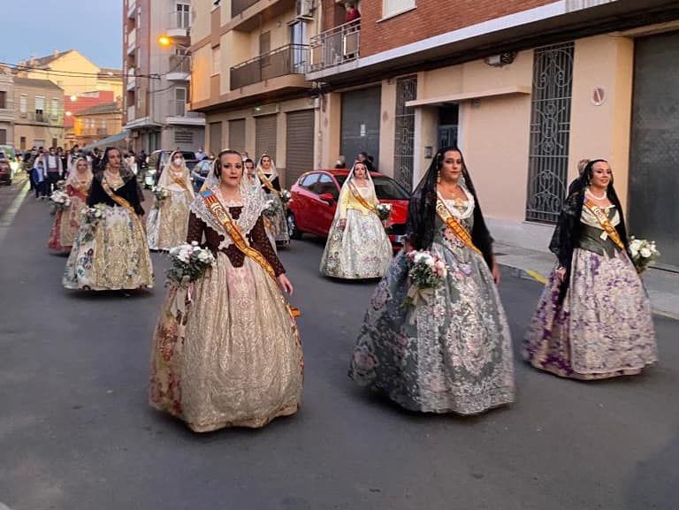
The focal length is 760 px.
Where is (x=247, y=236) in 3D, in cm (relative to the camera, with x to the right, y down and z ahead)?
(-61, -12, 498)

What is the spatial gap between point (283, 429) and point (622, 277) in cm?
308

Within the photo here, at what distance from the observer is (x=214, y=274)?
4.77m

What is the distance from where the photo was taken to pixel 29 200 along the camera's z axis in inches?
1099

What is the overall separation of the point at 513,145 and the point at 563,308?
360 inches

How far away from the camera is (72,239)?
13.3 metres

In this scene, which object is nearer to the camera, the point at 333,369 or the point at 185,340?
the point at 185,340

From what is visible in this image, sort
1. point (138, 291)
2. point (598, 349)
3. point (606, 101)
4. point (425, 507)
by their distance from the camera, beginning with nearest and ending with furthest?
point (425, 507)
point (598, 349)
point (138, 291)
point (606, 101)

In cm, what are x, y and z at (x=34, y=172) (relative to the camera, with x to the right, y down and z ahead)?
(-1191, -321, 2964)

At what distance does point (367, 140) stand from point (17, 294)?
13183 mm

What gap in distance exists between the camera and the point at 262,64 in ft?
88.9

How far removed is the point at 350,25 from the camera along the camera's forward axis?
20.8 meters

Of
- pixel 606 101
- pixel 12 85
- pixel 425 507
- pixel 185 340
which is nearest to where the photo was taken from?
pixel 425 507

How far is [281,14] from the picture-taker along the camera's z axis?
1086 inches

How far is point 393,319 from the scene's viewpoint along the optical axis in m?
5.13

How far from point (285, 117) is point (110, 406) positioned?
22.3 metres

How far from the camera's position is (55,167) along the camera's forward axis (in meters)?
27.4

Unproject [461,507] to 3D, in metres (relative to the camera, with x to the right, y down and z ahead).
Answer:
(0.61, 1.27, 3.83)

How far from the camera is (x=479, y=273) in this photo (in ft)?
17.0

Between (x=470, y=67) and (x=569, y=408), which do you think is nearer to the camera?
(x=569, y=408)

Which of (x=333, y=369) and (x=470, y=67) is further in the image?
(x=470, y=67)

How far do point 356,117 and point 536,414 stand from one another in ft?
57.3

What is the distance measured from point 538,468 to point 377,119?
17.0 meters
